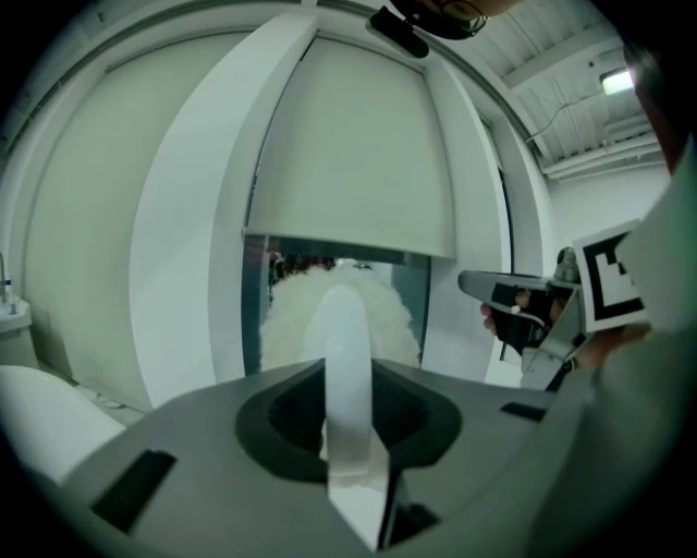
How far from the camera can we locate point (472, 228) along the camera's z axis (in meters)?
0.552

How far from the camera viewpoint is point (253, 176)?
0.363m

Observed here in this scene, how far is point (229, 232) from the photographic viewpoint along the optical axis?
30.5cm

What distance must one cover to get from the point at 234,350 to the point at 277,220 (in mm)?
359

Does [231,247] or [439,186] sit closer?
[231,247]

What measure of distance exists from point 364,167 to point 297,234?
1.049ft

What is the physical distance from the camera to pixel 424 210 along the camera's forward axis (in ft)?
1.857

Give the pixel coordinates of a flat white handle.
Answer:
(346, 359)

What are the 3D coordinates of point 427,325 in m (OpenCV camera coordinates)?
(0.402, 0.251, 0.781)

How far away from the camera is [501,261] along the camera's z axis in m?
0.448

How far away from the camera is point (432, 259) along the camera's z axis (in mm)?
758

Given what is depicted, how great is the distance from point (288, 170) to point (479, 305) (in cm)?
79.4

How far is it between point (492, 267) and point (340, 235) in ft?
1.783

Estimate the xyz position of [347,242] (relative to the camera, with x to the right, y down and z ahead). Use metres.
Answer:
(-0.003, -0.100, 0.477)

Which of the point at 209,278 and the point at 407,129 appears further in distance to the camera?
the point at 407,129

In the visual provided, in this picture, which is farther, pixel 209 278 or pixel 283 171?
pixel 283 171

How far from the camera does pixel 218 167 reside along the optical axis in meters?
0.230

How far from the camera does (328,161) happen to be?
45.1 cm
